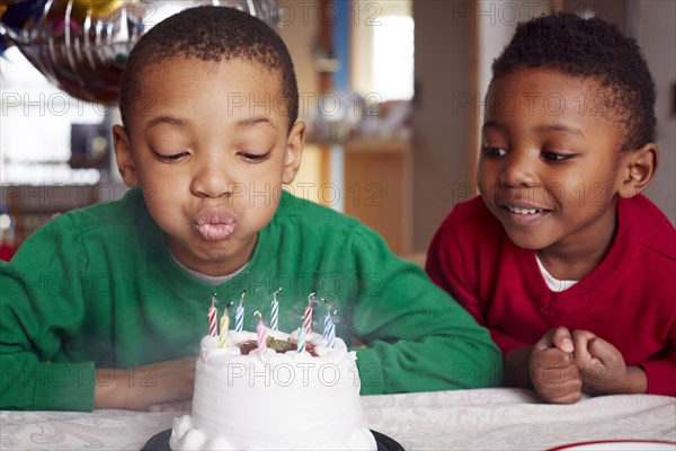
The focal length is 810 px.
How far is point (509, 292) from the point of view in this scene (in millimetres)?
1223

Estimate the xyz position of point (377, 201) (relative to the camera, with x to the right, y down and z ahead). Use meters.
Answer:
(0.20, -0.12, 3.96)

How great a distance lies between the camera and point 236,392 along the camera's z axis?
648 mm

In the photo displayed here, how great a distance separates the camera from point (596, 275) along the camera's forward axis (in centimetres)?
117

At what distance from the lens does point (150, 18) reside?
1.27 metres

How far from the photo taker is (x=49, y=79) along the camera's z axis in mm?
1420

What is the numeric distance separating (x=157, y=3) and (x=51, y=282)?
1.60ft

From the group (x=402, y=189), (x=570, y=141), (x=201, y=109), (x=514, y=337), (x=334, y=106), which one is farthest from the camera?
(x=334, y=106)

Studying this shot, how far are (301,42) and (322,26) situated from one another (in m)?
0.22

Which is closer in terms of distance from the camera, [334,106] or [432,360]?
[432,360]

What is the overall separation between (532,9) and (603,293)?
0.56 meters

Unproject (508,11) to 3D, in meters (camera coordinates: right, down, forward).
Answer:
(0.32, -0.40, 1.54)

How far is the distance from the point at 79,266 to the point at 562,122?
0.66 meters

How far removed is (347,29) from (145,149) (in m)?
5.21

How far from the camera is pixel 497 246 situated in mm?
1238

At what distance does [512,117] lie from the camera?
1.08 meters

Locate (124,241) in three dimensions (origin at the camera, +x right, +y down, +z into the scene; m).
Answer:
(-0.29, 0.02, 1.11)

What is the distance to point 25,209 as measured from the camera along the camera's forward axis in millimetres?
3574

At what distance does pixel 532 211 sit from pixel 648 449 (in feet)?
1.54

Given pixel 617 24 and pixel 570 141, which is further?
pixel 617 24

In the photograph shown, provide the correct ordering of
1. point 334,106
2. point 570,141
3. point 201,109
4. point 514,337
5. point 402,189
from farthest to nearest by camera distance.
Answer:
point 334,106 > point 402,189 > point 514,337 > point 570,141 > point 201,109

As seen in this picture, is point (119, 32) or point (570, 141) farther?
point (119, 32)

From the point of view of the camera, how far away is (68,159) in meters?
5.30
